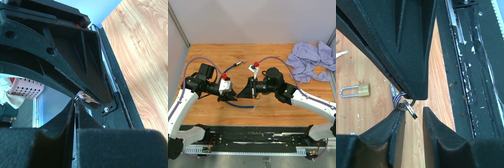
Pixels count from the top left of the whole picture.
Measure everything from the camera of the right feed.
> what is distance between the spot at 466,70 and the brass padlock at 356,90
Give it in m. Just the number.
0.266
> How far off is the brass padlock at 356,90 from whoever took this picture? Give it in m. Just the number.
0.402
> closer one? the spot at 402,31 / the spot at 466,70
spot at 402,31
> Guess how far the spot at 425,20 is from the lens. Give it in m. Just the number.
0.117
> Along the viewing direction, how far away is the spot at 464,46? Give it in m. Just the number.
0.434
